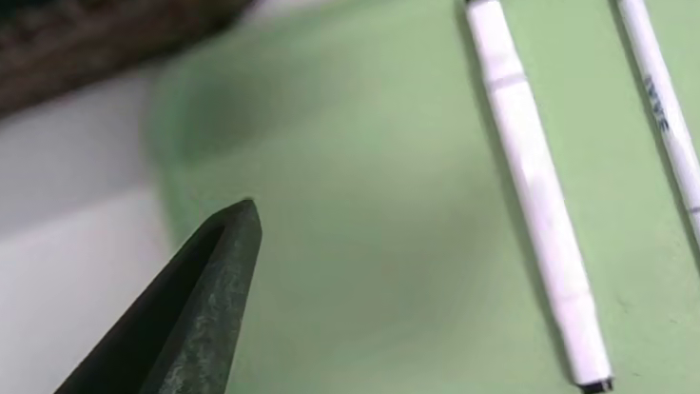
Depth reading at pixel (338,0)?
Answer:
It's 24.7 centimetres away.
Could you figure out which of pixel (521,33) and pixel (163,317) is farther away?
Answer:
That's pixel (521,33).
Estimate how far pixel (376,147) lies from pixel (521,33) in the physical scene.
Answer:
Just about 7.0 centimetres.
What is the depth value of pixel (571,234)?
Answer:
The camera is 20.9 centimetres from pixel (571,234).
What's the distance to pixel (669,112) from the camera position?
Answer:
Maybe 20.8 centimetres.
